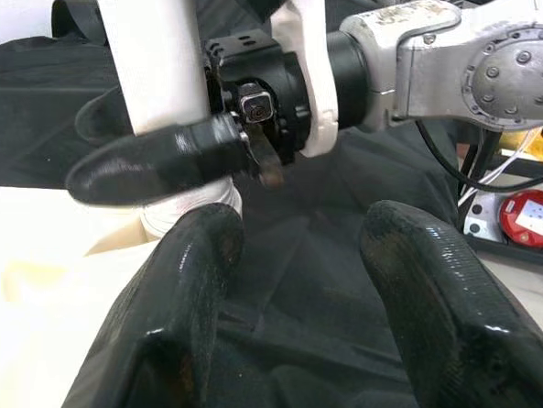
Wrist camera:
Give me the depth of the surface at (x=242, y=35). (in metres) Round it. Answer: 0.17m
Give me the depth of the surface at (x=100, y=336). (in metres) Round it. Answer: 0.06m
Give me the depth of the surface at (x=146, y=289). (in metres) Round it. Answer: 0.06m
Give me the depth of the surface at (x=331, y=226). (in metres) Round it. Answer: 0.28m
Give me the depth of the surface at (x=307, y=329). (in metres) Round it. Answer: 0.23m
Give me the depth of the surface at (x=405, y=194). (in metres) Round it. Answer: 0.29m
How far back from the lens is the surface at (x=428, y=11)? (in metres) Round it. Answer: 0.17m
